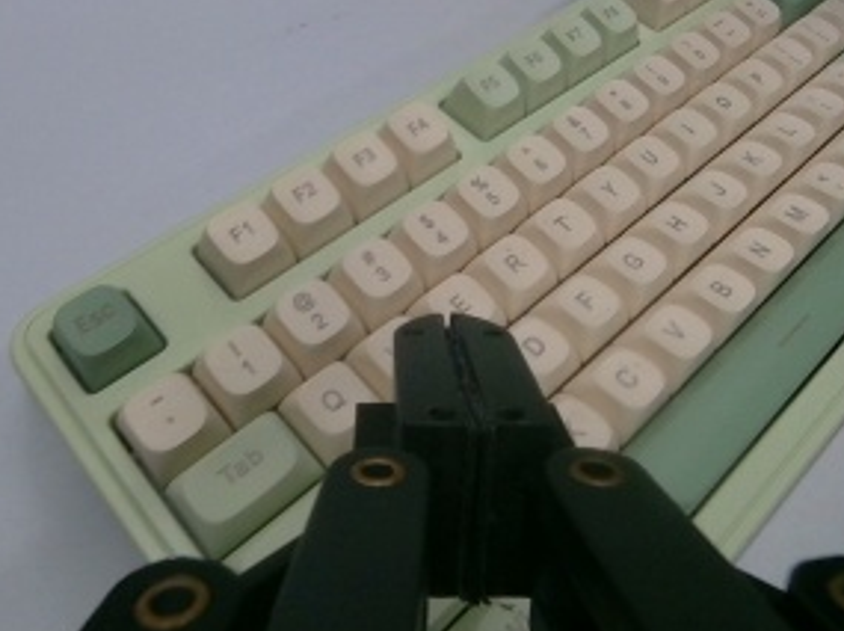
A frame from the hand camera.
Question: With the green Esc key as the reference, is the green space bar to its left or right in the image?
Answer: right

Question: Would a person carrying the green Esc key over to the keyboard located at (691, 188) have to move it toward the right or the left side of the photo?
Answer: right

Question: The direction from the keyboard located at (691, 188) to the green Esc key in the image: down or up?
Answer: down

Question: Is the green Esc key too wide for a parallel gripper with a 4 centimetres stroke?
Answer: no

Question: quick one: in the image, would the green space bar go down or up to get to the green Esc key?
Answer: up

